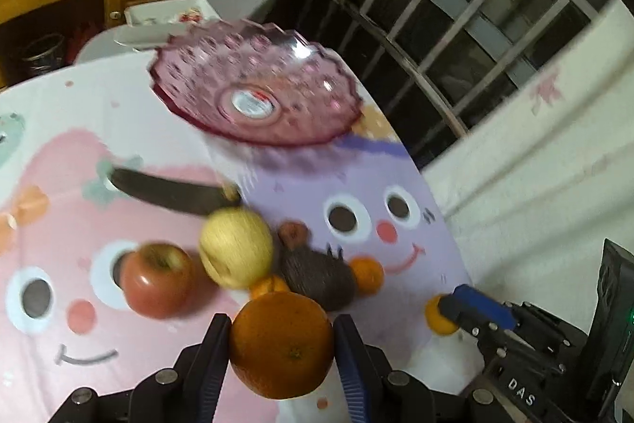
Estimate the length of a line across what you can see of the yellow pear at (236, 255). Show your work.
Real size ≈ 7.0 cm
Edge pixels: (233, 208), (239, 290)
Size in the image = √((239 − 233)² + (290 − 208)²) = 82 px
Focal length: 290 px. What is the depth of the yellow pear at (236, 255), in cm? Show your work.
Depth = focal length × real size ÷ size in the image = 290 × 7.0 ÷ 82 = 24.8 cm
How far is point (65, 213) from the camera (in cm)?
25.6
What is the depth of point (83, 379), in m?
0.21
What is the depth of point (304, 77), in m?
0.40
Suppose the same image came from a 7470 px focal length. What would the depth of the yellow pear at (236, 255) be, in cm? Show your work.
Depth = focal length × real size ÷ size in the image = 7470 × 7.0 ÷ 82 = 637.7 cm
